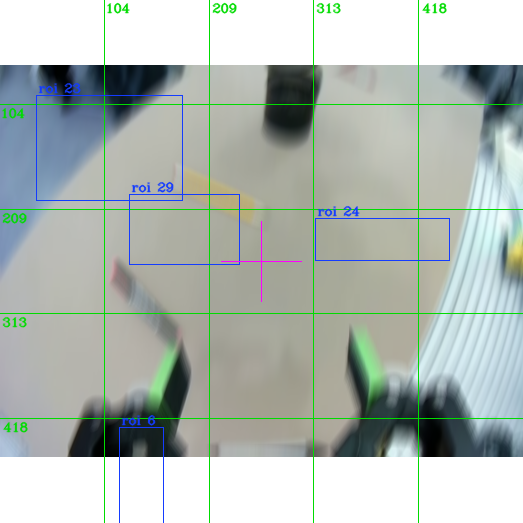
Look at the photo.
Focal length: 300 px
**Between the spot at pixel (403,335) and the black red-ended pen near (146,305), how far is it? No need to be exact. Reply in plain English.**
It's about 34cm.

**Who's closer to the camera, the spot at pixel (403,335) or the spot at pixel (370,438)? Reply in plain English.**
The spot at pixel (370,438), I think.

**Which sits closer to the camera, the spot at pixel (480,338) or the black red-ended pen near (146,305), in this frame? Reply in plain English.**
The nearer one is the black red-ended pen near (146,305).

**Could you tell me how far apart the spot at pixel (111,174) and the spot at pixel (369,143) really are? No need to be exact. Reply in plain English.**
Around 43cm, point to point.

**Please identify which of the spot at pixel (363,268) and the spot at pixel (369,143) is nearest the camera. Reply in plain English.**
The spot at pixel (363,268), it seems.

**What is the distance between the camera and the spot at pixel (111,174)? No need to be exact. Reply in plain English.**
It's roughly 42cm from the lens.

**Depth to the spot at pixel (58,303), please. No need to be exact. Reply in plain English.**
Depth: 35cm.

